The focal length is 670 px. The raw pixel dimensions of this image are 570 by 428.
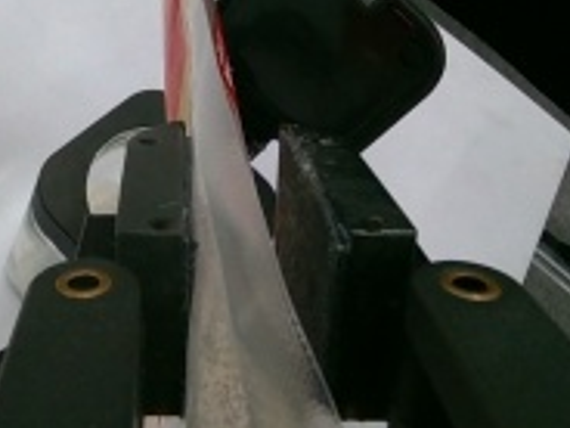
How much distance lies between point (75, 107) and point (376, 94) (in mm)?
166

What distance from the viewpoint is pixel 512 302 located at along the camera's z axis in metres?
0.08

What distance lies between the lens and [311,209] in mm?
94

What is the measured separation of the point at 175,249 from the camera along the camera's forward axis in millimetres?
79

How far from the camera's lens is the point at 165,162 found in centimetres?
9.6

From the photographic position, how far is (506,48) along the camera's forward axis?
1.29 metres

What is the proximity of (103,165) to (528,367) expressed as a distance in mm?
186

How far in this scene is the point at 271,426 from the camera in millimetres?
75

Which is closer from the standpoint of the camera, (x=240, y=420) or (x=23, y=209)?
(x=240, y=420)

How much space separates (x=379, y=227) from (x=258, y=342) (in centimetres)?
2.0

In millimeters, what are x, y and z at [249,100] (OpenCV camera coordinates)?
(-14, -42, 248)

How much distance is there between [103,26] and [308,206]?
0.953 ft

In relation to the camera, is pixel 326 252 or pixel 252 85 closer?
pixel 326 252

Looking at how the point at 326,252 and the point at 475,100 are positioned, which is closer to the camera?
the point at 326,252

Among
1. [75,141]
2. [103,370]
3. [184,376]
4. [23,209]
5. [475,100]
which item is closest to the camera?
[103,370]

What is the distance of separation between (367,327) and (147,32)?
0.31 metres

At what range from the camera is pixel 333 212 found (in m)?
0.09

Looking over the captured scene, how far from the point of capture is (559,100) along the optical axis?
1346 mm

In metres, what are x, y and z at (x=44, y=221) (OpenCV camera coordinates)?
(-0.079, 0.003, 0.212)

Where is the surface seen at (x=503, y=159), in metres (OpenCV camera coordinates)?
(0.135, -0.035, 0.453)

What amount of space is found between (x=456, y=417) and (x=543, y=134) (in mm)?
450

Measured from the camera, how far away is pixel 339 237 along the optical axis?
0.274ft

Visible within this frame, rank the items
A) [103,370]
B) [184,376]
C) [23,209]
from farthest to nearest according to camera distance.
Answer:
[23,209]
[184,376]
[103,370]
